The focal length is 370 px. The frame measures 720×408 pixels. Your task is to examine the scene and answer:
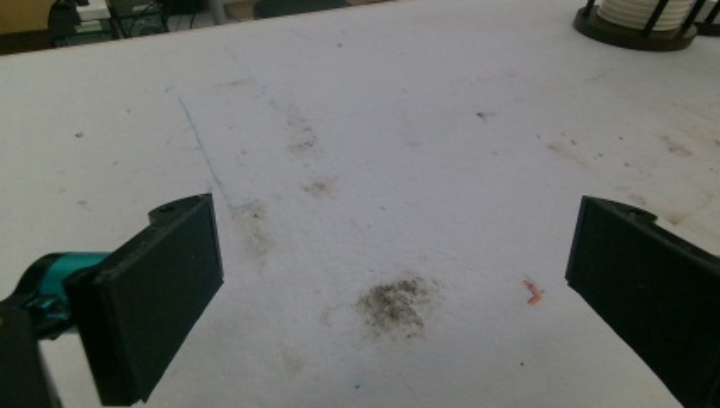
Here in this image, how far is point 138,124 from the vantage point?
228 millimetres

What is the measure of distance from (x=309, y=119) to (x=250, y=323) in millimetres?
143

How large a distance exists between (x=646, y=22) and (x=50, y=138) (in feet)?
1.59

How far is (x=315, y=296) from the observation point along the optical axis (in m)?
0.14

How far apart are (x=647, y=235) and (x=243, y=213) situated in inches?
5.96

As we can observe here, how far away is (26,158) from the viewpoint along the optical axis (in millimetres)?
201

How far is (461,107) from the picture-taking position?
9.97 inches

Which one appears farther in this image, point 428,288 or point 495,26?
point 495,26

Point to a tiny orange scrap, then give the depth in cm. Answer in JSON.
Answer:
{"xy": [535, 293], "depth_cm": 14.6}

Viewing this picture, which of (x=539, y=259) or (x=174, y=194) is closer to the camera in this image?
(x=539, y=259)

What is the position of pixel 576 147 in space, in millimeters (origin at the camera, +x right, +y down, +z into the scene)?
(131, -35, 222)

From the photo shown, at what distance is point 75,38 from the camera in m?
1.13

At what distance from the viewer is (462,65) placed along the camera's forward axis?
306 mm

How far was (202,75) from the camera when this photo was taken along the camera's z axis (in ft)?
0.92

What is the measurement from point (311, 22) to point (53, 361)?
35.6 centimetres

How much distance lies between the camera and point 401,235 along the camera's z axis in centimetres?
16.6

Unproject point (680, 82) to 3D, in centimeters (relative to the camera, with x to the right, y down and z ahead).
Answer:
(25.6, -9.7, 29.3)

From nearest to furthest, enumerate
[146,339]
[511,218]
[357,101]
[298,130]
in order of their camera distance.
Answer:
[146,339], [511,218], [298,130], [357,101]
